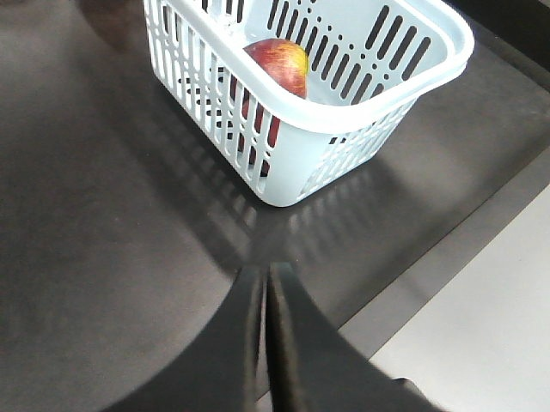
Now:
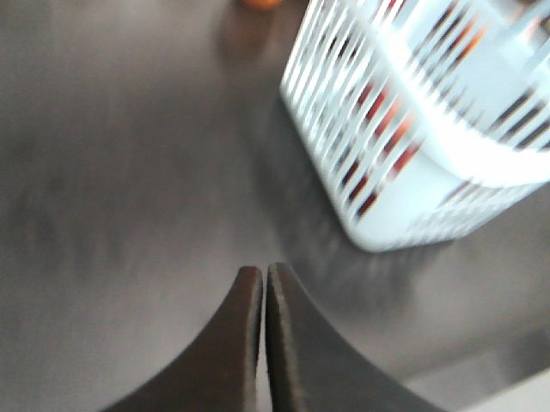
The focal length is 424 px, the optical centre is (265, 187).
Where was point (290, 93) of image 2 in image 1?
[164, 78]
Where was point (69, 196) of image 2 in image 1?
out of view
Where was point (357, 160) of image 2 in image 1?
[240, 133]
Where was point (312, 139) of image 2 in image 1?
[200, 118]
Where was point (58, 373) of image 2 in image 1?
out of view
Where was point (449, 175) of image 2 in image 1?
[316, 133]
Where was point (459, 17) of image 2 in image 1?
out of view
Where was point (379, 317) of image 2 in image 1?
[309, 266]
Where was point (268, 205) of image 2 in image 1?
[177, 203]
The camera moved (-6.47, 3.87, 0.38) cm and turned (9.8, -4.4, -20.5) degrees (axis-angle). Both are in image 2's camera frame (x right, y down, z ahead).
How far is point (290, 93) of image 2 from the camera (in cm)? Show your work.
Same point in image 1: (164, 78)
Lens distortion: small
Without the rotation = (164, 78) rotated by (-9.8, 4.4, 20.5) degrees = (230, 131)
Disparity in x = 230 - 290 = -60 px
Pixels from centre = 230 - 265 = -35 px
Depth = (focal length * move right - pixels from centre * move ahead) / disparity = (424 * (-6.47) - (-35) * 0.38) / (-60) = (-2743.28 - (-13.3)) / (-60) = -2729.98 / (-60) = 45.5 cm
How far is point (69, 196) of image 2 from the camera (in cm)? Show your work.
Same point in image 1: out of view, so can't triangulate
Depth by eye: about 31.8 cm
